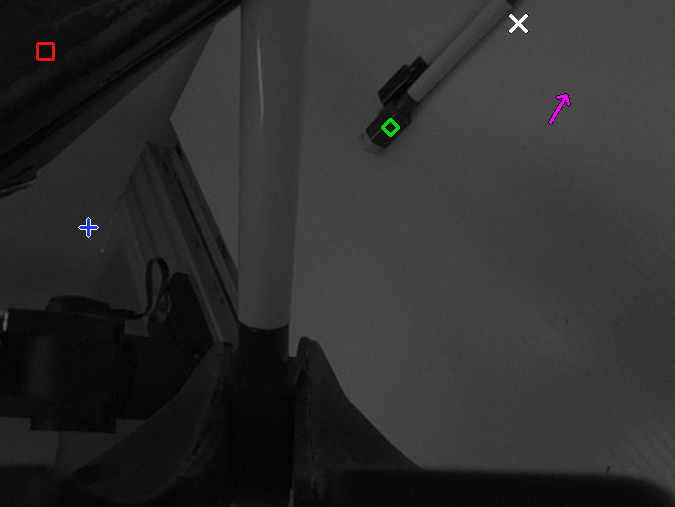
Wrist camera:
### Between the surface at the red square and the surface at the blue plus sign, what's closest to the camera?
The surface at the red square is nearer the lens.

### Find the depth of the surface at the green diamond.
Depth: 349 millimetres.

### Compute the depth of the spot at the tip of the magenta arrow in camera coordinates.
277 millimetres.

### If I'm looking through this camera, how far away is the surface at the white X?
Estimated at 305 millimetres.

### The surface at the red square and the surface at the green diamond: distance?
They're about 281 millimetres apart.

